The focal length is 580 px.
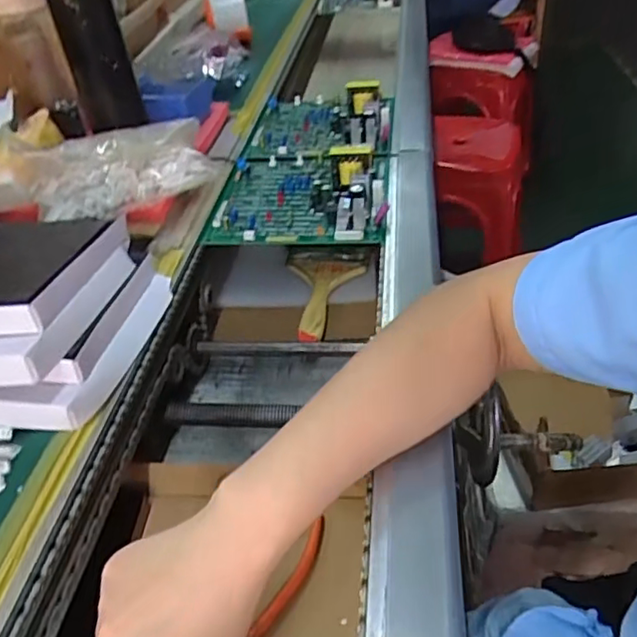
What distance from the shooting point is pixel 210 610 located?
279 mm

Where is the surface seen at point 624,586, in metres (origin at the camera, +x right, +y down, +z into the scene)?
(0.269, 0.235, 0.514)

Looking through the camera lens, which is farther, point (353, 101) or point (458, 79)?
point (458, 79)

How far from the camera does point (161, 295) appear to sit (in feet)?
1.702

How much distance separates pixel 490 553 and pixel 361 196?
0.437 m

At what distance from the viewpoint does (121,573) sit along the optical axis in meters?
0.303

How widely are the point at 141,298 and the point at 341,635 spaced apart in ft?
0.992

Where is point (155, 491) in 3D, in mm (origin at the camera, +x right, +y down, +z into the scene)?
(-136, 144, 486)

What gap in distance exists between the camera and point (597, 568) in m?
0.670

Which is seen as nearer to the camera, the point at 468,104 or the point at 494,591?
the point at 494,591

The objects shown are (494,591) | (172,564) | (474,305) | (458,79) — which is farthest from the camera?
(458,79)

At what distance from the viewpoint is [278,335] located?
2.235 feet

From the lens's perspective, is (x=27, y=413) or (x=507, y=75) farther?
(x=507, y=75)

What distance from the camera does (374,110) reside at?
0.772 meters

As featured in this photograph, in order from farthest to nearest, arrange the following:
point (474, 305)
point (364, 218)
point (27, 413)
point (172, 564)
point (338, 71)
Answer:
point (338, 71) > point (364, 218) > point (27, 413) > point (474, 305) > point (172, 564)

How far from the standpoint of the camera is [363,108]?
0.782 metres

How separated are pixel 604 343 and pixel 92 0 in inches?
23.11

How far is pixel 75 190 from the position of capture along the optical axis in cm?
60.6

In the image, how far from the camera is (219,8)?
1.257m

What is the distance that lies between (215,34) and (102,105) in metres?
0.442

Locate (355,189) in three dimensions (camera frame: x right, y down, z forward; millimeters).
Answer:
(38, -130, 591)

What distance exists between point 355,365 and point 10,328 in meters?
0.228

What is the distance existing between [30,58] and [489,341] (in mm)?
678
